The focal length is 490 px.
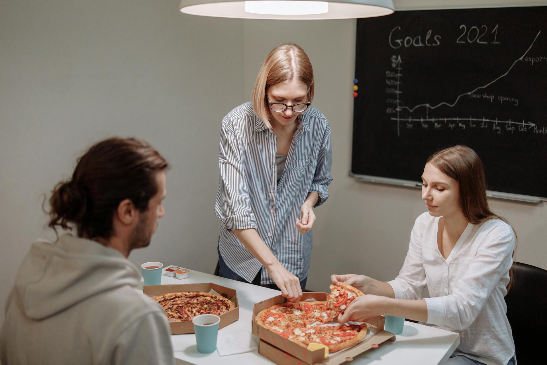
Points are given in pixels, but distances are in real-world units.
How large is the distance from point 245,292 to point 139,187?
947 millimetres

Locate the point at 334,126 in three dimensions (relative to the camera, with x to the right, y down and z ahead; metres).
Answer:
(0.43, -0.40, 3.44)

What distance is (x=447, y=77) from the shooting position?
9.68 feet

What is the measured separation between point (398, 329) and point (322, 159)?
87 cm

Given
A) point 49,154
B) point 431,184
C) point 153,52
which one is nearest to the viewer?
point 431,184

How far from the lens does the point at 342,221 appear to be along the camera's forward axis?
3.50 m

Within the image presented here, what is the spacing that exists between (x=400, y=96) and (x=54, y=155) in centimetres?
209

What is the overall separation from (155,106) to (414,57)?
1654mm

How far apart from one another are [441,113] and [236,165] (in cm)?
163

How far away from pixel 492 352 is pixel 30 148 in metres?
2.27

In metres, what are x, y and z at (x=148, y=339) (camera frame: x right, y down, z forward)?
(-0.26, 0.32, 1.00)

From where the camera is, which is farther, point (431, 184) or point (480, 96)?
point (480, 96)

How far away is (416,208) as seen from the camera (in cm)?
317

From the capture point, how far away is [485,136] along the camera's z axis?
9.44ft

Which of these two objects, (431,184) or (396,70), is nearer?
(431,184)

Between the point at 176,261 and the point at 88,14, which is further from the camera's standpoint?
the point at 176,261

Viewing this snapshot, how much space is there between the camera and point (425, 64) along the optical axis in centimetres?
301

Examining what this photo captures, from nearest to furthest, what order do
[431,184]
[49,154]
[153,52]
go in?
[431,184] < [49,154] < [153,52]

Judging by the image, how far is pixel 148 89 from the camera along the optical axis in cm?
305

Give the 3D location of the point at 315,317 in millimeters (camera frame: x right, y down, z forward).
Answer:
(142, 455, 1645)

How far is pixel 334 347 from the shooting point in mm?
1407

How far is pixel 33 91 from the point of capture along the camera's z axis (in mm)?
2438

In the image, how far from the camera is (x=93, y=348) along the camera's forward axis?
0.97 metres
